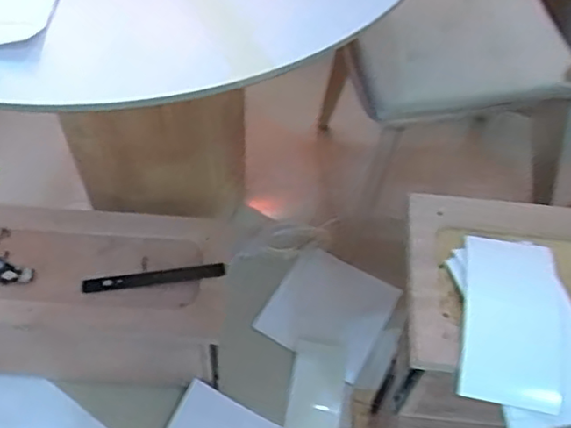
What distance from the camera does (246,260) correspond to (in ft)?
4.449

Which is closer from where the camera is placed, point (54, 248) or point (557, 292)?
point (557, 292)

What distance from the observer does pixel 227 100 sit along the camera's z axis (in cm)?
124.1

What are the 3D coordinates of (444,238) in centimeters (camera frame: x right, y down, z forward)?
(20.2, 3.2, 78.5)

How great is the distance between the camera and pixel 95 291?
104.7 centimetres

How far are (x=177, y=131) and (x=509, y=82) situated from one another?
584 mm

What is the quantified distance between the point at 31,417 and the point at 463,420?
31.55 inches

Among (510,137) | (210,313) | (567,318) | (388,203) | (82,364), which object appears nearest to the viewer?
(567,318)

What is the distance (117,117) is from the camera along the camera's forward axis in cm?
110.2

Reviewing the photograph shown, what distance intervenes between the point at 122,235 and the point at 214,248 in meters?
0.171

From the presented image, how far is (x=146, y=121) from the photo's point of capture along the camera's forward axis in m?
1.067

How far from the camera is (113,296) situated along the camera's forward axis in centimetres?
104.4

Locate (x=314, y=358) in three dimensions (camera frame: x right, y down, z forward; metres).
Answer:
(0.059, 0.292, 1.248)

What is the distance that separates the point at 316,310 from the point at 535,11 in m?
0.720

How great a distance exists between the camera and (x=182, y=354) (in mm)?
1139

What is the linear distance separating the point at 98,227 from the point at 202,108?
287 mm

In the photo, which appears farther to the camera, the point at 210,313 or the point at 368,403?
the point at 368,403

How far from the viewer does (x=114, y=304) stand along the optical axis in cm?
104.0

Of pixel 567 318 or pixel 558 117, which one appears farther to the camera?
pixel 558 117

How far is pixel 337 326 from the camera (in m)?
1.290

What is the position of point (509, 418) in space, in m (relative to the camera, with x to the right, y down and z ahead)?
(0.242, 0.222, 0.669)

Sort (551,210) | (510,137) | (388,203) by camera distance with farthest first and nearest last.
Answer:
(388,203), (510,137), (551,210)

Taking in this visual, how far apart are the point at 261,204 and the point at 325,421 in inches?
35.82
